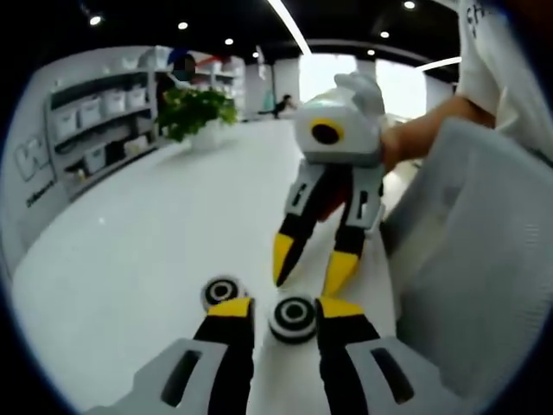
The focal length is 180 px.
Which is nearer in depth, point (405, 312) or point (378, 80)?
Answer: Point (405, 312)
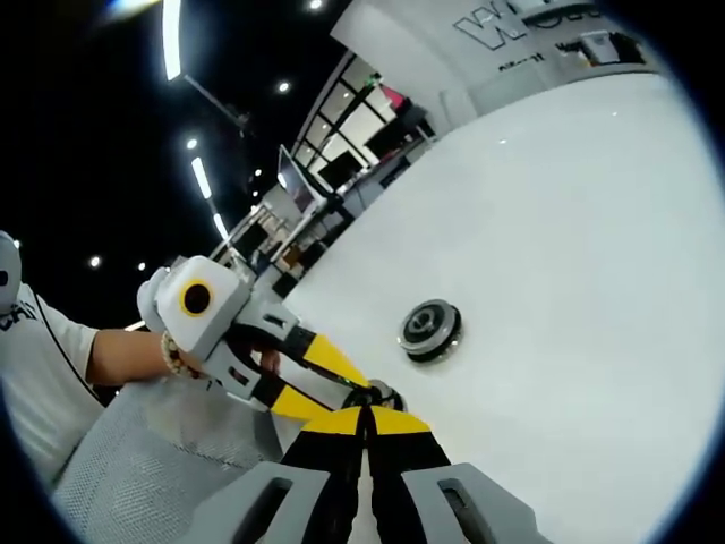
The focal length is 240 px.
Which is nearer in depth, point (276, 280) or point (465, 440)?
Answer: Point (465, 440)
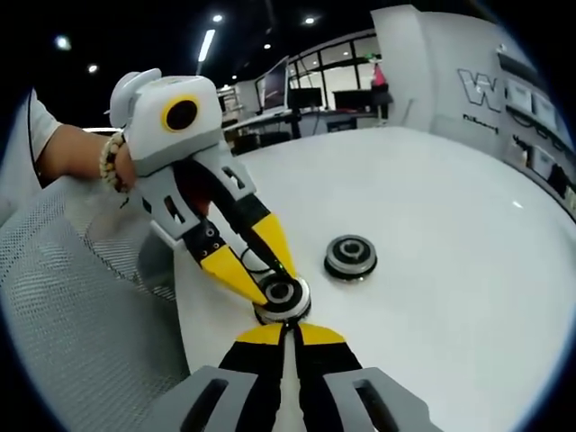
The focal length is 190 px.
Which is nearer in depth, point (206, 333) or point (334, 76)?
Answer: Point (206, 333)
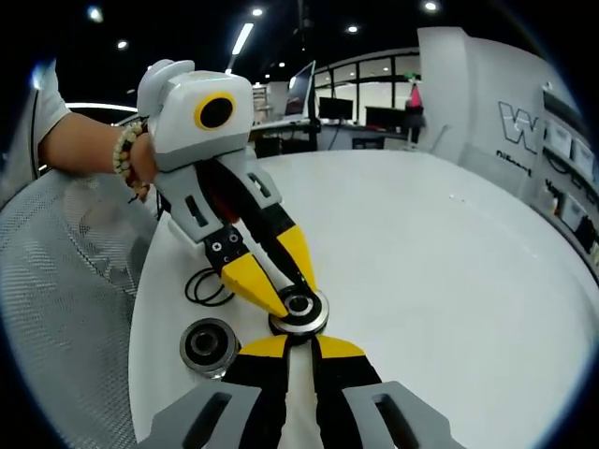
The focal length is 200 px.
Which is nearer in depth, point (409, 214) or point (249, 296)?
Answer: Point (249, 296)
